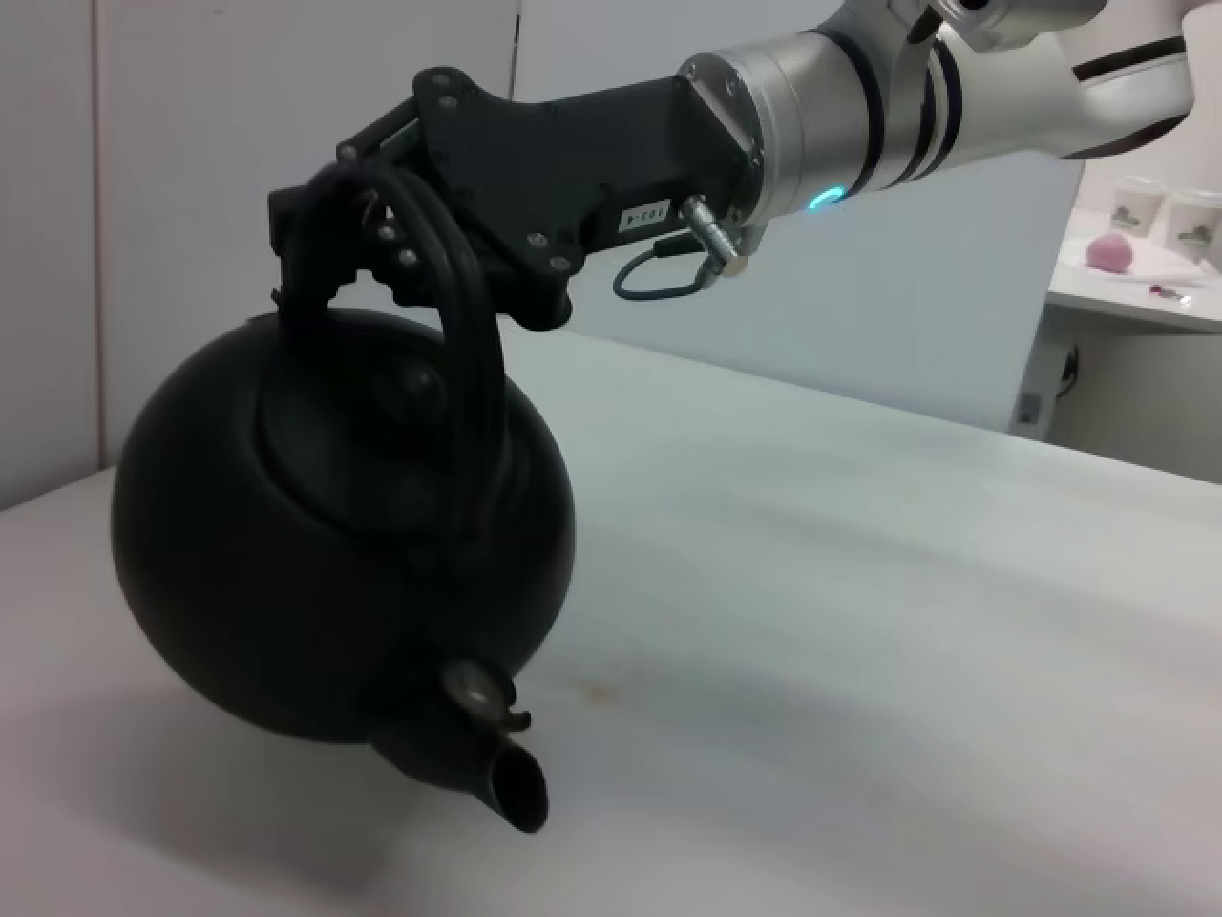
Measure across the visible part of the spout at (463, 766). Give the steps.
Actual span ≈ 1.6 cm
Opposite edges: (453, 789), (481, 730)
Span in pixels = √((481 - 453)² + (789 - 730)²) = 65 px
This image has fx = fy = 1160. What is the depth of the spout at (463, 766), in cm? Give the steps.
Depth = focal length · actual span / span in pixels = 1160 · 1.6 / 65 = 28.6 cm
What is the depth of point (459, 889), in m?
0.325
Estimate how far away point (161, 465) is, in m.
0.297
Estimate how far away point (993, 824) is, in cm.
38.6
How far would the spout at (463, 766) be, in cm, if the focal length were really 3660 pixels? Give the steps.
Depth = focal length · actual span / span in pixels = 3660 · 1.6 / 65 = 90.1 cm
